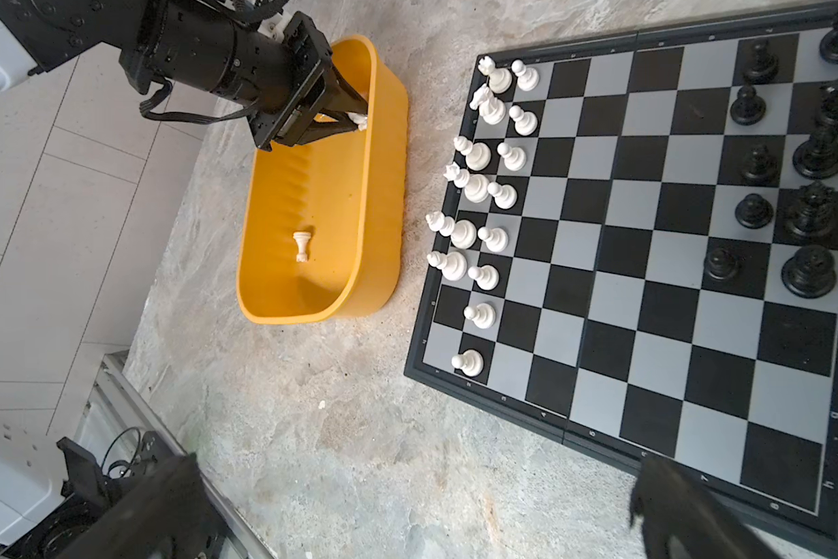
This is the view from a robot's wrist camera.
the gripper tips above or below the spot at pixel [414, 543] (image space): Above.
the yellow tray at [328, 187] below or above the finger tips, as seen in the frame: Above.
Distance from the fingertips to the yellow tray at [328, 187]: 16.4 in.
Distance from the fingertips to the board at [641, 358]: 8.1 in.
